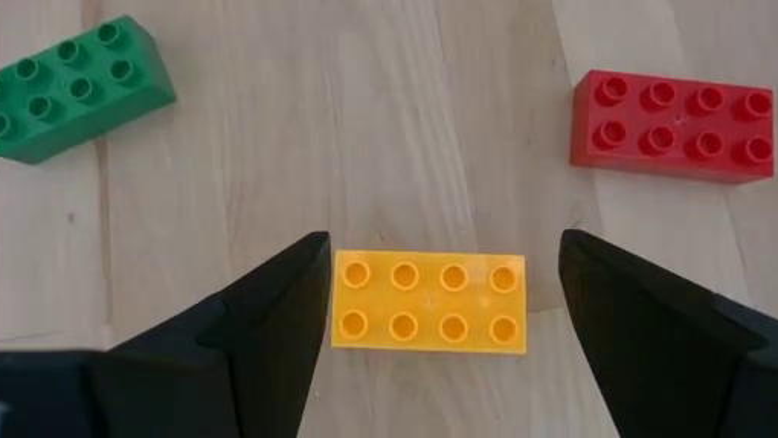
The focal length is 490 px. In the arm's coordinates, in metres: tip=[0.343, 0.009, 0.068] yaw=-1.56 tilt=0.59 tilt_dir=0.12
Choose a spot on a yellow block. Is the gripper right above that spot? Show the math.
Yellow block: pixel (418, 301)
Spot straight below the gripper: (437, 260)
Offset right in the image ≈ -0.006 m
Offset up in the image ≈ -0.013 m
Image right, in the arm's axes = (cos(yaw), sin(yaw)) = (cos(-1.56), sin(-1.56)) = (0.011, -1.000)
Image up, in the arm's axes = (-sin(yaw), cos(yaw)) = (1.000, 0.011)
Move = offset right × image right + offset up × image up = -0.006 × (0.011, -1.000) + (-0.013) × (1.000, 0.011) = (-0.013, 0.006) m
Target = tip + move = (0.343, 0.009) + (-0.013, 0.006) = (0.330, 0.015) m
Length of the move = √((-0.013)² + 0.006²) = 0.014 m
Lined up (within 0.02 m)? 0.014 < 0.02, so yes
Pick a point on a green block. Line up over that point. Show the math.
Green block: pixel (93, 81)
Spot straight below the gripper: (437, 260)
Offset right in the image ≈ -0.122 m
Offset up in the image ≈ 0.063 m
Image right, in the arm's axes = (cos(yaw), sin(yaw)) = (cos(-1.56), sin(-1.56)) = (0.011, -1.000)
Image up, in the arm's axes = (-sin(yaw), cos(yaw)) = (1.000, 0.011)
Move = offset right × image right + offset up × image up = -0.122 × (0.011, -1.000) + 0.063 × (1.000, 0.011) = (0.062, 0.123) m
Target = tip + move = (0.343, 0.009) + (0.062, 0.123) = (0.405, 0.132) m
Length of the move = √(0.062² + 0.123²) = 0.138 m
Already lined up (within 0.02 m)? 0.138 ≥ 0.02, so no
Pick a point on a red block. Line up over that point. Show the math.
Red block: pixel (662, 125)
Spot straight below the gripper: (437, 260)
Offset right in the image ≈ 0.077 m
Offset up in the image ≈ 0.044 m
Image right, in the arm's axes = (cos(yaw), sin(yaw)) = (cos(-1.56), sin(-1.56)) = (0.011, -1.000)
Image up, in the arm's axes = (-sin(yaw), cos(yaw)) = (1.000, 0.011)
Move = offset right × image right + offset up × image up = 0.077 × (0.011, -1.000) + 0.044 × (1.000, 0.011) = (0.045, -0.077) m
Target = tip + move = (0.343, 0.009) + (0.045, -0.077) = (0.388, -0.068) m
Length of the move = √(0.045² + (-0.077)²) = 0.089 m
Already lined up (within 0.02 m)? 0.089 ≥ 0.02, so no
